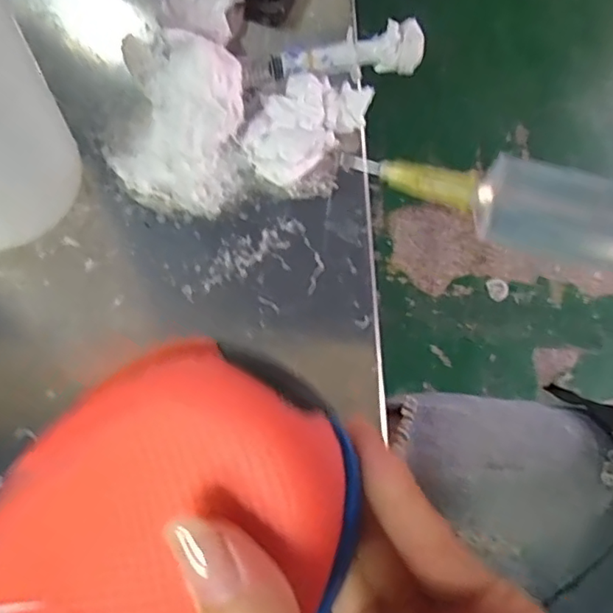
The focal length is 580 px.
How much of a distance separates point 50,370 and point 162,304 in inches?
2.43

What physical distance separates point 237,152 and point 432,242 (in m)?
0.89

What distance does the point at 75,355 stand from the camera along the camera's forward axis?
0.931 feet

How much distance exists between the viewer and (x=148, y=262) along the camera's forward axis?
0.31 metres

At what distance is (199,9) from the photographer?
34.3 centimetres

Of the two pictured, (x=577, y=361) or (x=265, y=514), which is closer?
(x=265, y=514)

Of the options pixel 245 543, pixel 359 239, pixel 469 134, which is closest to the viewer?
pixel 245 543

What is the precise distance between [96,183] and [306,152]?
120 mm

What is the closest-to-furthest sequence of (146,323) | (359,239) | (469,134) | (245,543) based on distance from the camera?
(245,543) < (146,323) < (359,239) < (469,134)

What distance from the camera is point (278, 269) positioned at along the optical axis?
310mm

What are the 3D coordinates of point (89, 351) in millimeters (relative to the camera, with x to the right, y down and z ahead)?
(-107, 22, 285)

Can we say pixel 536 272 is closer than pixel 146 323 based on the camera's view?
No

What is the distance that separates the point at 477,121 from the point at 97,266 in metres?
1.20

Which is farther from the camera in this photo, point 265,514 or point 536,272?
point 536,272

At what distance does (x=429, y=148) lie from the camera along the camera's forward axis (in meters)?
1.34

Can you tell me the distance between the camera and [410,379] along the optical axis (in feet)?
3.42

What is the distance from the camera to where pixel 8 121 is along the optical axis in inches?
10.92

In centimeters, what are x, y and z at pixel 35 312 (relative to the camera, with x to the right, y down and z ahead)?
(-13.8, 0.3, 29.3)

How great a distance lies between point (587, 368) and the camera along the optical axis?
1.08 m

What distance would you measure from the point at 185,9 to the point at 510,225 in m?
0.97

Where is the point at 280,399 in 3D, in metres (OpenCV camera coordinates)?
(-0.006, 0.020, 0.125)

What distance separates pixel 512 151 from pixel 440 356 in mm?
544

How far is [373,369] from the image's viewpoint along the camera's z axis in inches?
11.52
